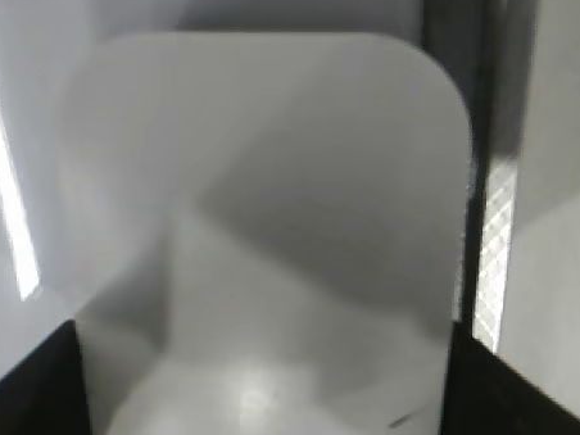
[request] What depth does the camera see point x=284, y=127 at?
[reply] It's roughly 0.090 metres from the lens.
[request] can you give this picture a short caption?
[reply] blurry close-up of a smooth grey rounded surface
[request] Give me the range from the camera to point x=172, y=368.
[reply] Roughly 0.102 metres from the viewpoint.
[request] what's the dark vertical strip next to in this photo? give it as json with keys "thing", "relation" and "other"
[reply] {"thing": "dark vertical strip", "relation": "next to", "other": "big pale grey rounded shape"}
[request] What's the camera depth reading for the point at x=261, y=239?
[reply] I'd estimate 0.095 metres.
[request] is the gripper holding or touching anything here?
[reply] dark gripper tips sit on either side of a big pale grey rounded object, but it's too blurry to tell if they're actually gripping it.
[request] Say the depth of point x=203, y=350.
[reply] It's 0.101 metres away.
